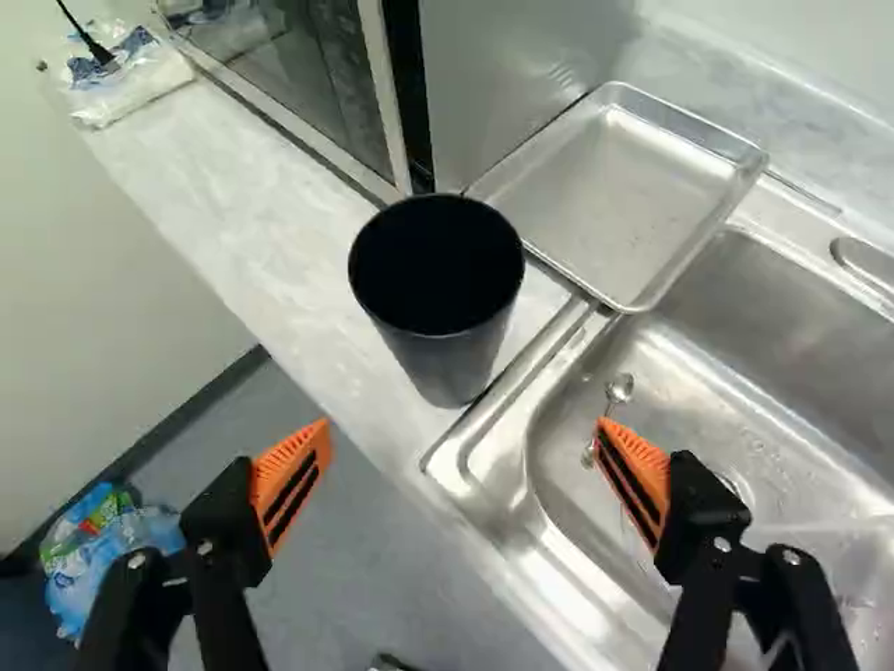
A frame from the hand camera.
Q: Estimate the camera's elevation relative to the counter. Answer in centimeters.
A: approx. 30.7 cm
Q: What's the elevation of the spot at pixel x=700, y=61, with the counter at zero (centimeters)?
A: approx. 6.7 cm
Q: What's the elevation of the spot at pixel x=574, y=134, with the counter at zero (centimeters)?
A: approx. 0.0 cm
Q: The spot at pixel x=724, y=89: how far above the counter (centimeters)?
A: approx. 5.2 cm
